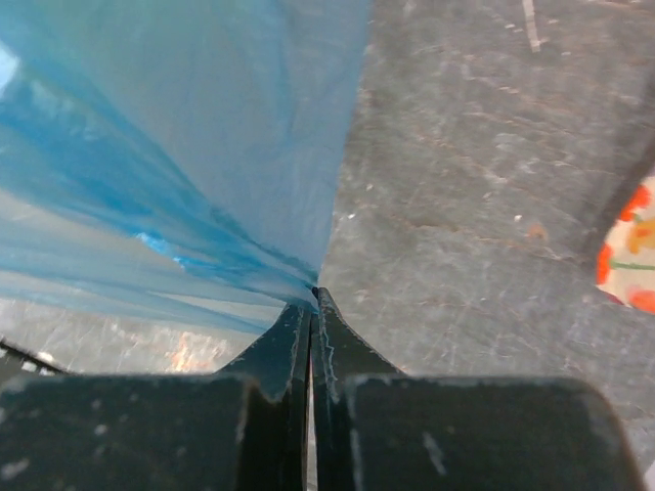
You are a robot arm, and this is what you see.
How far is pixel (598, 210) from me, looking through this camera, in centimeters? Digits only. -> 36.1
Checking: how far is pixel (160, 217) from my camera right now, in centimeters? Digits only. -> 27.7
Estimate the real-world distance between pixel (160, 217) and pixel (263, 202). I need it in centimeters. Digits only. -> 6.7
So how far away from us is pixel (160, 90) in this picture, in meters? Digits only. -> 0.268
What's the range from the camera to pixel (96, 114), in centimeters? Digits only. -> 25.9
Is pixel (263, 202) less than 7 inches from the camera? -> nope
